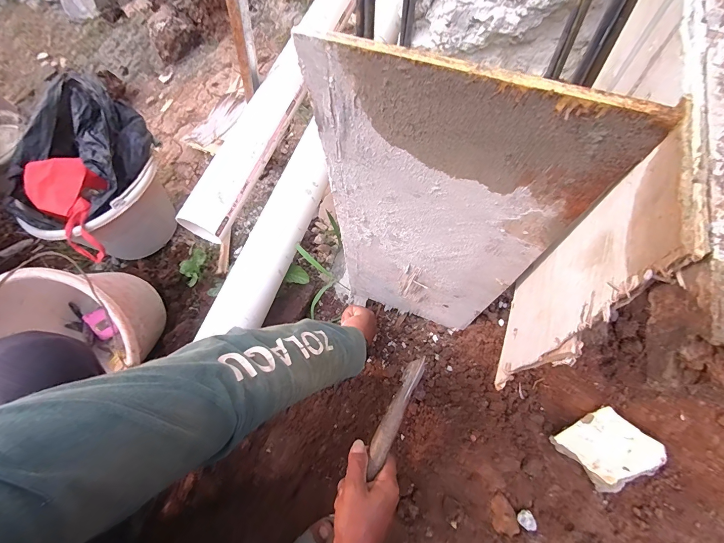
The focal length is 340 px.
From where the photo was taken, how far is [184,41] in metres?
1.168

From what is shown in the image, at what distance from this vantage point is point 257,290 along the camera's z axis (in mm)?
559

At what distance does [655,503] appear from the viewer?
42.4 centimetres

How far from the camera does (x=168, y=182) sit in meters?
0.966

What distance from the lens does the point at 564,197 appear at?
0.218 metres

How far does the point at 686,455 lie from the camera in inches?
16.80

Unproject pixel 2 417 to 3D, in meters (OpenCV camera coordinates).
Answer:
(-0.164, 0.067, 0.153)

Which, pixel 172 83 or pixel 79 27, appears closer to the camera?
pixel 172 83

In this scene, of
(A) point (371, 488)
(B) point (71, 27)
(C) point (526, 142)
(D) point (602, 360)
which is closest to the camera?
(C) point (526, 142)

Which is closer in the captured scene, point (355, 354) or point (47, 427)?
point (47, 427)

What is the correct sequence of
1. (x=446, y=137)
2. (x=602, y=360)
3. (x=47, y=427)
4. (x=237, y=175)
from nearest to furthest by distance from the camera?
1. (x=47, y=427)
2. (x=446, y=137)
3. (x=602, y=360)
4. (x=237, y=175)

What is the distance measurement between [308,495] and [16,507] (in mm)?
473

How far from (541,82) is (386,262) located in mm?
296

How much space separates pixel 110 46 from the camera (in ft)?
4.023

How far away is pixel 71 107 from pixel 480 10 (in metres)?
0.793

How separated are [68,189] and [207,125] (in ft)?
1.408

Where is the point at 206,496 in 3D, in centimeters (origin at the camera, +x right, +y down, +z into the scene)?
(-25.1, 36.2, 54.1)

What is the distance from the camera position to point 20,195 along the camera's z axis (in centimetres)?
68.1

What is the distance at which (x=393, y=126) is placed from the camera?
224mm

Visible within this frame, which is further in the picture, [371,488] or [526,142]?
[371,488]

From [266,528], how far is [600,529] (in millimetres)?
470

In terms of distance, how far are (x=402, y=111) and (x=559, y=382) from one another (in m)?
0.454

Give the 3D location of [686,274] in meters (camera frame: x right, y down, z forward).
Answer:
(0.129, 0.001, 0.134)
